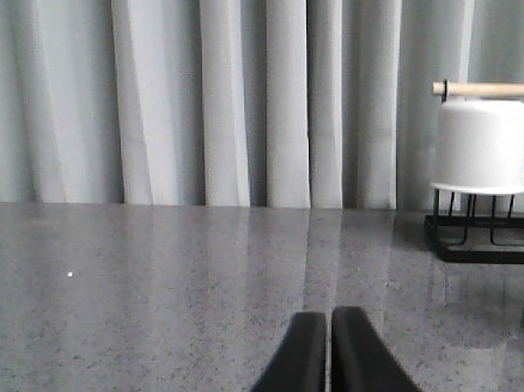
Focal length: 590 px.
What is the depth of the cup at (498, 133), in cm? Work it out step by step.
True size ≈ 8.7 cm
Endpoints: (498, 100), (498, 194)
Size in the image = 194 − 100 = 94 px
Distance from the camera = focal length × true size ÷ size in the image = 590 × 8.7 ÷ 94 = 54.6 cm
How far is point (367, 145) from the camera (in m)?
0.787
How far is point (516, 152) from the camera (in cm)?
55.9
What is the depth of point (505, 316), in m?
0.477
